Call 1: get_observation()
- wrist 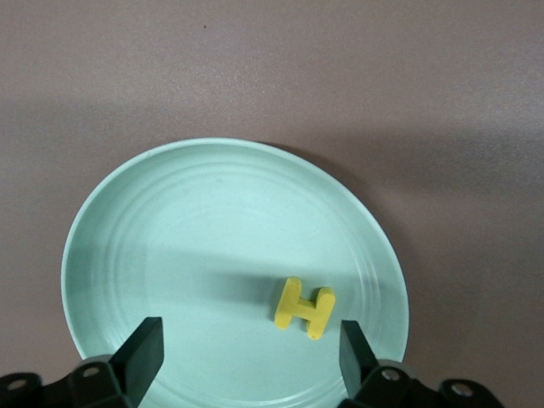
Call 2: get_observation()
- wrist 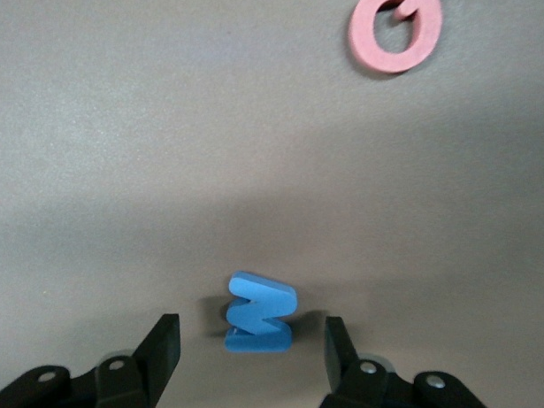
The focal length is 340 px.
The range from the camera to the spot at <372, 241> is 15 cm.
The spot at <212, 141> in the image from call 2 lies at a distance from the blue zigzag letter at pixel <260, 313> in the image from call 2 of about 8 cm.
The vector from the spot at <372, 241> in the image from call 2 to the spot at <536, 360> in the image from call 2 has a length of 10 cm.
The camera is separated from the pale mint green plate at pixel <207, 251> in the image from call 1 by 21 cm.
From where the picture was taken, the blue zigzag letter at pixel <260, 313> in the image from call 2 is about 16 cm away.
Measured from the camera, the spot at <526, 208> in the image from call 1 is 18 cm away.
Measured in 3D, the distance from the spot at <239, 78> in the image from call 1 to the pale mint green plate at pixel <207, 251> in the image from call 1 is 10 cm.
